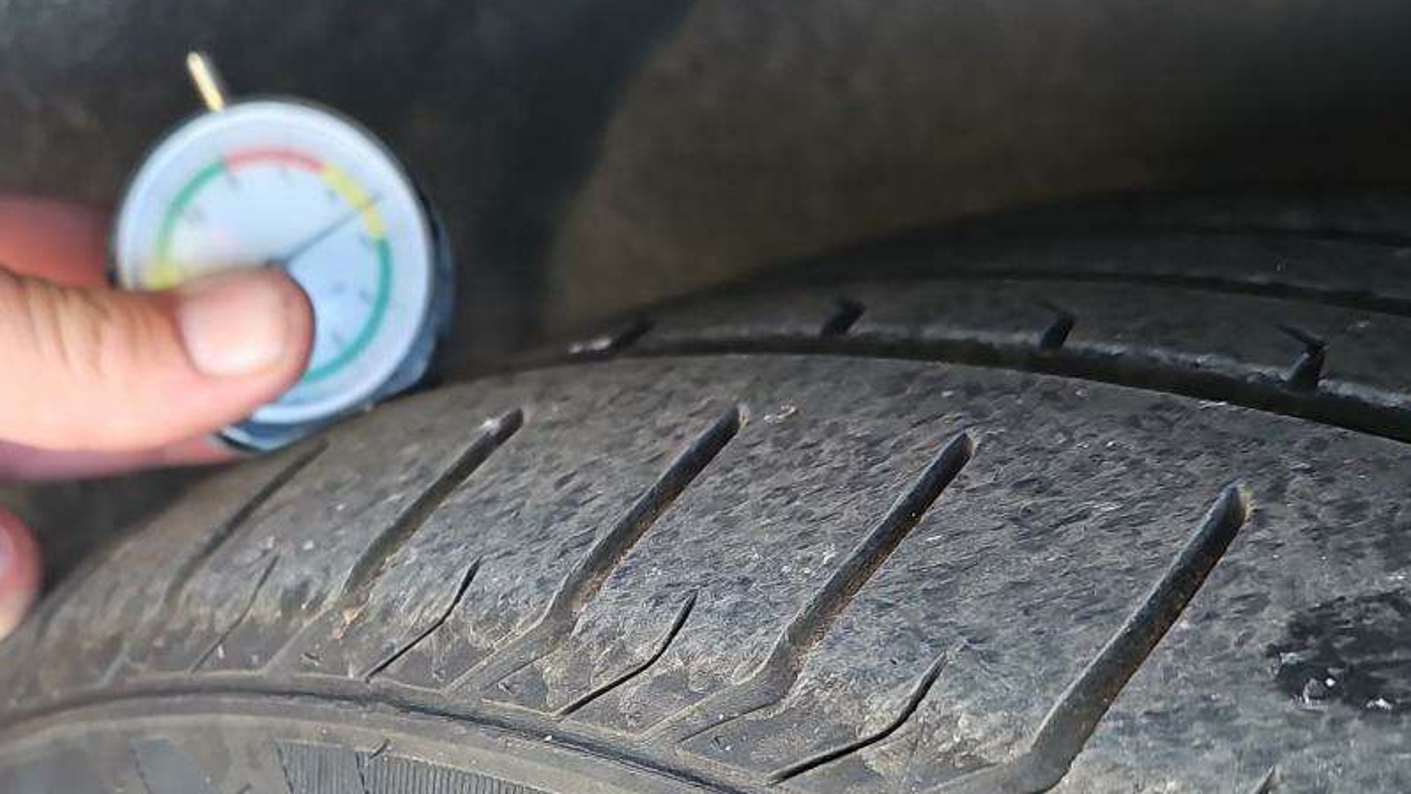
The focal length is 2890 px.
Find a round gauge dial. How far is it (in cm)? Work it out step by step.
Pixel: (301, 232)
Opposite edges: (177, 129), (423, 368)
Size in pixels = √((423 − 177)² + (368 − 129)²) = 343 px
Real size ≈ 4.5 cm
Distance = focal length × real size ÷ size in pixels = 2890 × 4.5 ÷ 343 = 37.9 cm
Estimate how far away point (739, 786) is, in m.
0.26
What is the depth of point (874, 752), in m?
0.26
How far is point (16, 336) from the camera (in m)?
0.35
